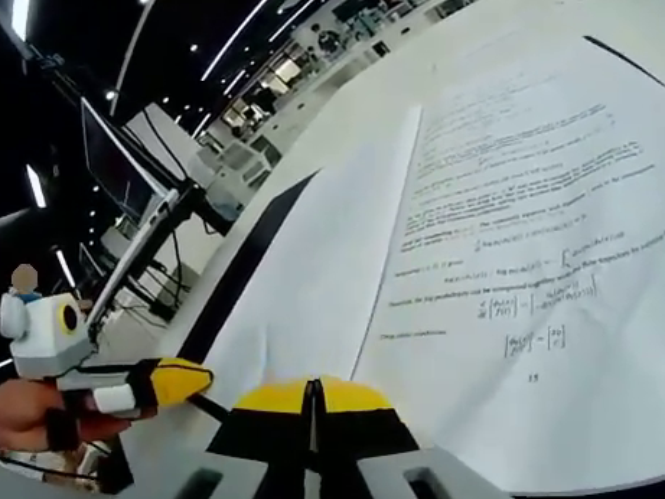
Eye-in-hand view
Determine whether the spot at (x=397, y=266) is positioned at a distance of less than 10 centimetres from the camera.

no

What's the depth of the spot at (x=274, y=411) in this frame?

7.9 centimetres

Between the spot at (x=284, y=405) and the spot at (x=400, y=0), which is further from where the shot was taken?

the spot at (x=400, y=0)

Which of these is closer to the viewer: the spot at (x=251, y=306) or the spot at (x=419, y=85)?

the spot at (x=251, y=306)

Estimate the camera's range to the spot at (x=335, y=136).

48.7 centimetres

I want to know how far the spot at (x=400, y=0) is from the spot at (x=419, y=85).

430.1 centimetres

What's the distance between the spot at (x=274, y=411) and the spot at (x=284, y=405)?

0.5 centimetres

